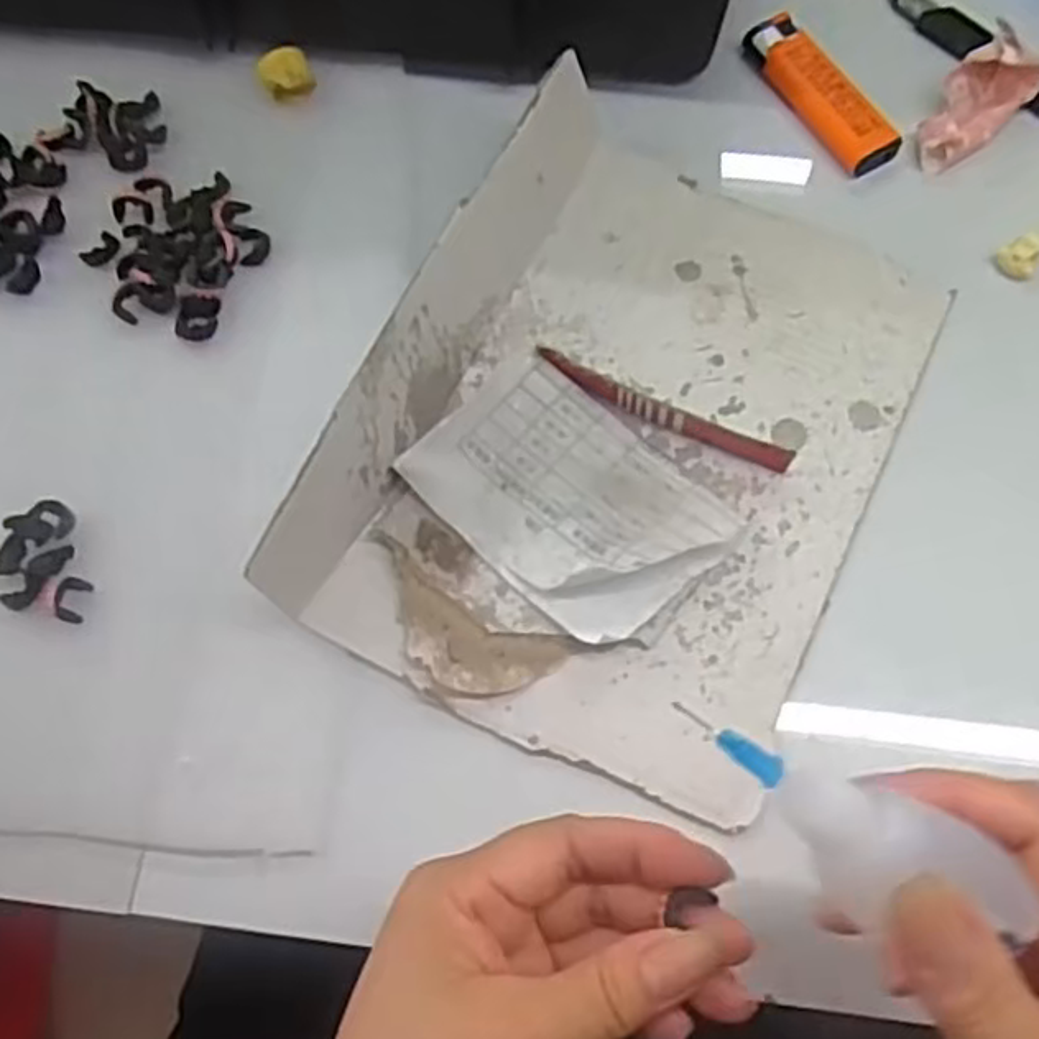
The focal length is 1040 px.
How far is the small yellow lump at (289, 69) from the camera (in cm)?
43.5
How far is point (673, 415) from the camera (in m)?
0.381
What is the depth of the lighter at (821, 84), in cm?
43.5
